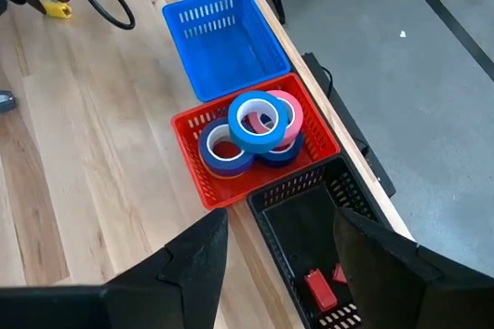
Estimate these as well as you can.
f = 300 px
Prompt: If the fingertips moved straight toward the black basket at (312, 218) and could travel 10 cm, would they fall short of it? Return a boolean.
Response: true

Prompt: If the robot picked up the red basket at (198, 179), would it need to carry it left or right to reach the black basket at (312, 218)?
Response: right

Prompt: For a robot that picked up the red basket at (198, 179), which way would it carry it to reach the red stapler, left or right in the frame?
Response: right

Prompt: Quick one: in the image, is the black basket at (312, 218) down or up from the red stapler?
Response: up

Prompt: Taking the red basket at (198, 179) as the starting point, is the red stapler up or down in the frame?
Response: down

